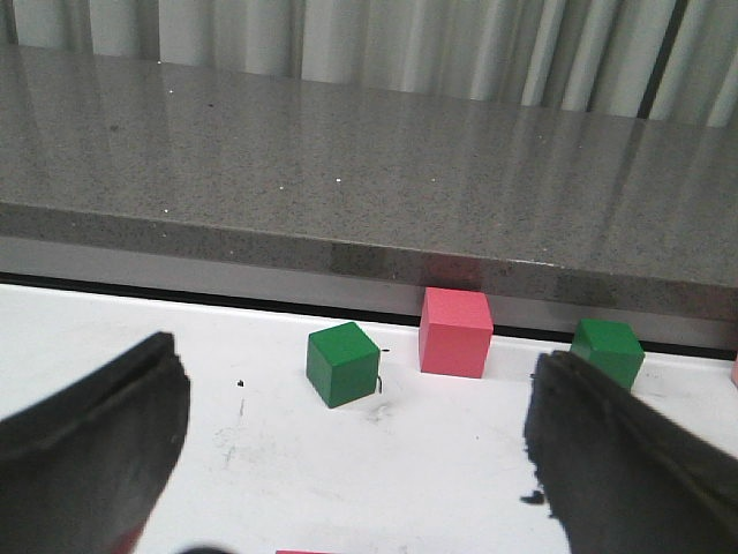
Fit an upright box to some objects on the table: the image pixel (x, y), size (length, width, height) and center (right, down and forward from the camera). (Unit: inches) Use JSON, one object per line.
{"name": "green cube", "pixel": [343, 361], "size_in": [1.9, 1.9, 2.0], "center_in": [-1.0, 3.2, 19.8]}

